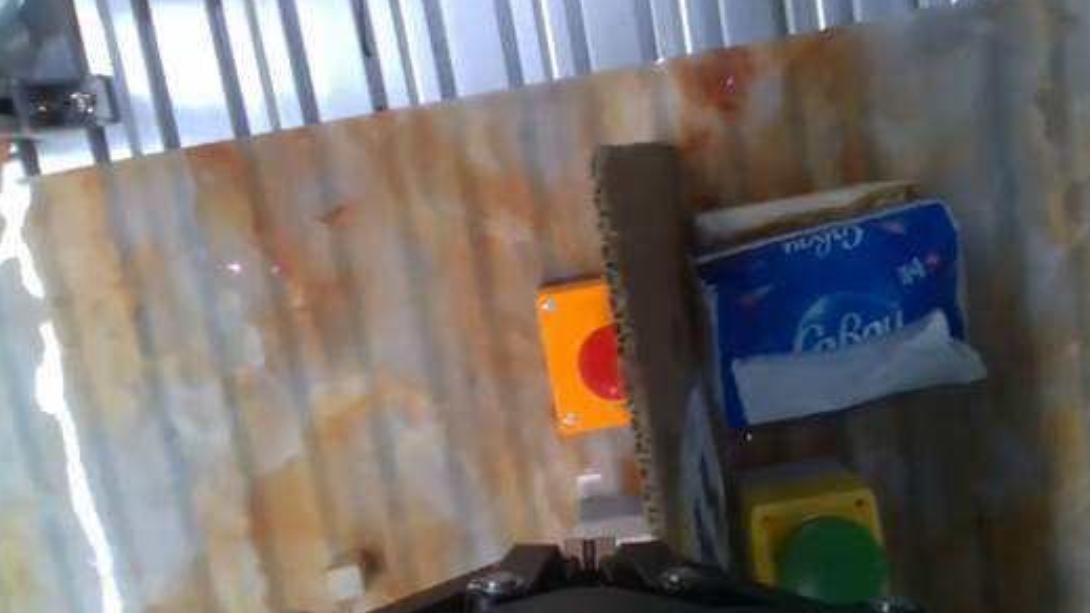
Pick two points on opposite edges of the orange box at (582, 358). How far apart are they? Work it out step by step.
Real span ~ 8.0 cm
Endpoints: (570, 285), (594, 430)
Span in pixels = sqrt((594 - 570)**2 + (430 - 285)**2) = 147 px
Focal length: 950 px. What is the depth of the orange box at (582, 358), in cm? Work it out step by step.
Distance = focal length * real span / span in pixels = 950 * 8.0 / 147 = 51.7 cm
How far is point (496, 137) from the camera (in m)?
0.56
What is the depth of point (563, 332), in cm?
50.8
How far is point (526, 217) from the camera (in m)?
0.56
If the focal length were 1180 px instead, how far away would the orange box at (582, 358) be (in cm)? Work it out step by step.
Distance = focal length * real span / span in pixels = 1180 * 8.0 / 147 = 64.2 cm
